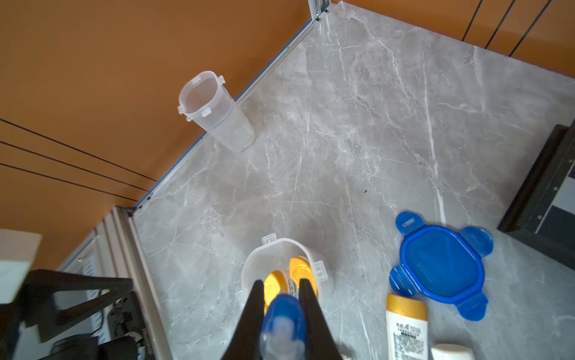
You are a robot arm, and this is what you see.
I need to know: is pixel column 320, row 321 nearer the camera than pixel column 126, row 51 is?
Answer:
Yep.
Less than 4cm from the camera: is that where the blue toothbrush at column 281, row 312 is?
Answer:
Nope.
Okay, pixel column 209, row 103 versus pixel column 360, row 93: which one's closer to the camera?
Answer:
Pixel column 209, row 103.
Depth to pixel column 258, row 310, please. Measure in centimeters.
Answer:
About 6.8cm.
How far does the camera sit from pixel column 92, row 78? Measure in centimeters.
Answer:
About 34.7cm.
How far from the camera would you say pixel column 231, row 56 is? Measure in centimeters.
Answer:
About 47.7cm.
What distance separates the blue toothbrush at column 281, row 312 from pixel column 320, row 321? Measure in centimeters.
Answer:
About 1.6cm.
